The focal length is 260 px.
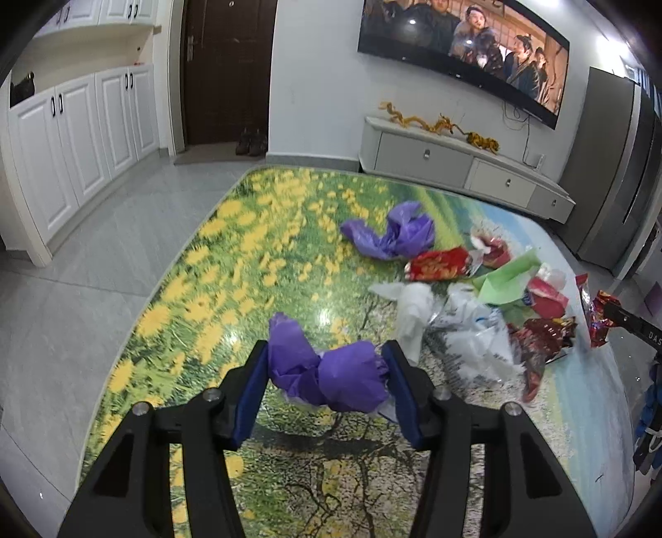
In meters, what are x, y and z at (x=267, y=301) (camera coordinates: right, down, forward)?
(-0.049, 0.018, 0.200)

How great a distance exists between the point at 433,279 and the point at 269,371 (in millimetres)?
176

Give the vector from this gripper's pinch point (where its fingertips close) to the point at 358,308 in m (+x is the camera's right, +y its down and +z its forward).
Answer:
(0.026, -0.011, 0.073)

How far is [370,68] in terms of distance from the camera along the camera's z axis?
108.6 cm

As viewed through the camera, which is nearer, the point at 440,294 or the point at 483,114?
the point at 440,294

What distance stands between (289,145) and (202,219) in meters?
0.778

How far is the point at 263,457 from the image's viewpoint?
0.118 m

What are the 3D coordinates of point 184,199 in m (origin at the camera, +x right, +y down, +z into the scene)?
(-0.817, -0.452, 1.237)

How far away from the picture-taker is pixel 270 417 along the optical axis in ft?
0.447

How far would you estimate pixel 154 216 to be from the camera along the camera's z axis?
1.110 metres

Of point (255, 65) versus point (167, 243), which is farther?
point (255, 65)

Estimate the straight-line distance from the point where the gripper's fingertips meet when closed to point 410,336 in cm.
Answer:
7.0

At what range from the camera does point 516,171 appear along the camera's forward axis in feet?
3.912

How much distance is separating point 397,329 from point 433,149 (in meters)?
1.367

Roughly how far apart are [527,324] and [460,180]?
1.434 metres

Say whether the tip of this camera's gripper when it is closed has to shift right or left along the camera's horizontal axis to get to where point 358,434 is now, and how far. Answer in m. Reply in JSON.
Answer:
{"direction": "right", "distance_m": 0.019}

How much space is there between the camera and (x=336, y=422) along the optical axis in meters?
0.138

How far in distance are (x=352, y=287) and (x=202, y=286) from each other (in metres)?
0.133

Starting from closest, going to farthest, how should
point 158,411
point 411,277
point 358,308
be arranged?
point 158,411
point 358,308
point 411,277

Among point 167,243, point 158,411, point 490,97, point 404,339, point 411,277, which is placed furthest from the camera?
point 490,97

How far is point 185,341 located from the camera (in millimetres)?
165

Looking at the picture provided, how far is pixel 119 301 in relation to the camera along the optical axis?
28.80 inches

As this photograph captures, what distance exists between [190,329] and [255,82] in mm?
2224

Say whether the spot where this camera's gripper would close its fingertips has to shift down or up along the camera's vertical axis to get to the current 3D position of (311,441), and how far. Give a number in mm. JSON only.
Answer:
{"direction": "down", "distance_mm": 61}

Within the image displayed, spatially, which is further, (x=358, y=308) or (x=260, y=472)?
(x=358, y=308)

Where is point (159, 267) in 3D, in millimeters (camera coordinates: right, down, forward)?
(-677, -44, 868)

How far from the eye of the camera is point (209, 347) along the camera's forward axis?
16.5 cm
